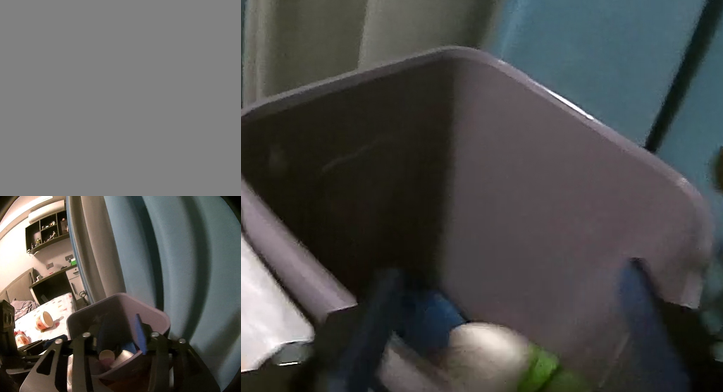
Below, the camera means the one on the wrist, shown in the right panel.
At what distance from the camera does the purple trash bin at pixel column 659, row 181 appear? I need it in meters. 0.287 meters.
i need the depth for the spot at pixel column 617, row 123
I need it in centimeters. 29.9 centimeters.
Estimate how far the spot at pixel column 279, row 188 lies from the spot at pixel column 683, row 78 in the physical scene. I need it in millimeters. 283 millimeters.
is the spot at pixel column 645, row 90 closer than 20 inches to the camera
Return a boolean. True
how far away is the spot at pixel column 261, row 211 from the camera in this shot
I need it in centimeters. 15.0 centimeters.
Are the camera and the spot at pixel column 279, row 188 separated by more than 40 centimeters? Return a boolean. False
